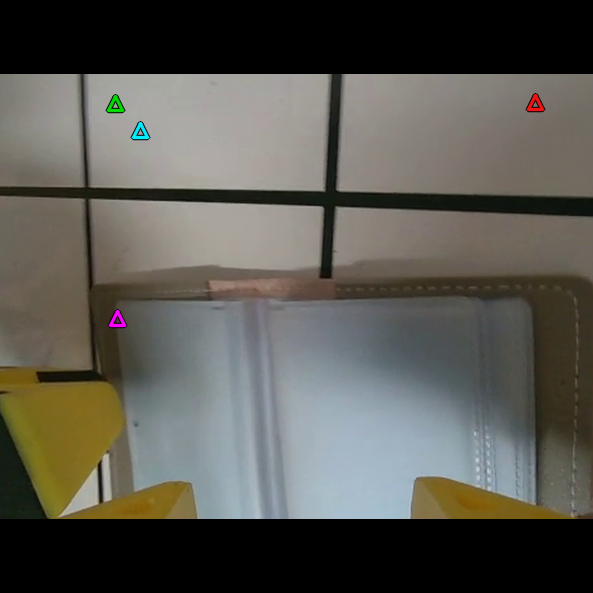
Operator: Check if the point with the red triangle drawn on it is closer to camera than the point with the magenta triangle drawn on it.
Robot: yep
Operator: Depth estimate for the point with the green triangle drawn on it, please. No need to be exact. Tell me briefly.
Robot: It's roughly 17 centimetres from the lens.
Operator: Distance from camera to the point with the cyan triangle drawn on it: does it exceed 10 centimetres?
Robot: yep
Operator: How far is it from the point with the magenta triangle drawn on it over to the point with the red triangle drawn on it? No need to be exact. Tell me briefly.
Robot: Somewhere around 14 centimetres.
